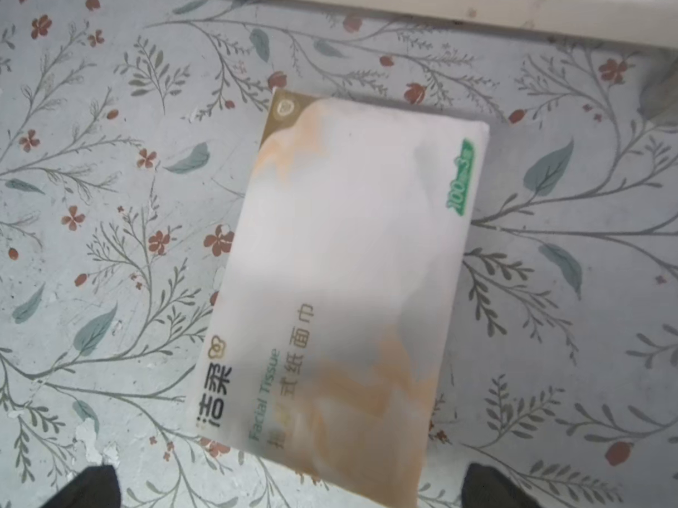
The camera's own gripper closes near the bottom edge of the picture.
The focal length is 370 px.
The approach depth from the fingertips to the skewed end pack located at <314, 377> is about 39 millimeters.
